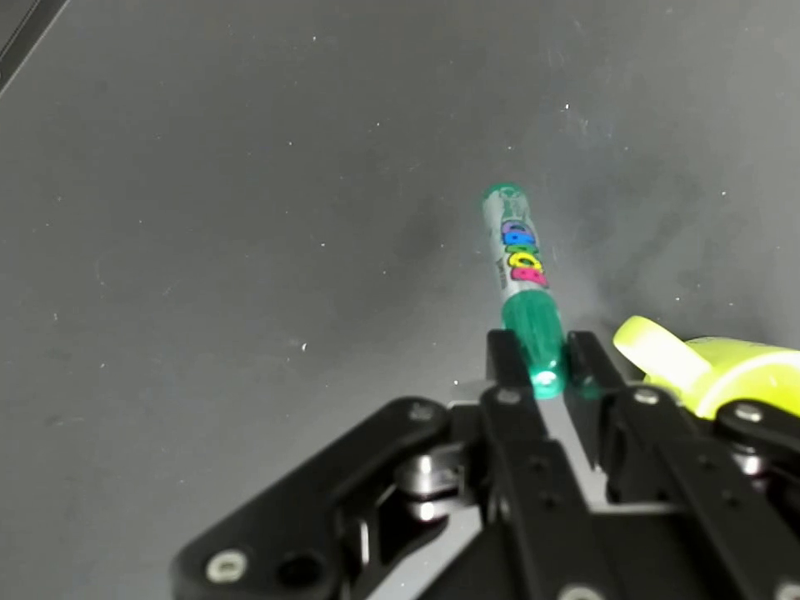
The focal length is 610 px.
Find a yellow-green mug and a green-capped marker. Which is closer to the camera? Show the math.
Yellow-green mug: at (682, 361), depth: about 28.2 cm
Green-capped marker: at (530, 311), depth: about 17.5 cm
Comparison: 17.5 < 28.2
Closer to the camera: green-capped marker
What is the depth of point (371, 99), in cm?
36.9
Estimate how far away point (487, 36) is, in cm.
36.1
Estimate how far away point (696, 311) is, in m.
0.354
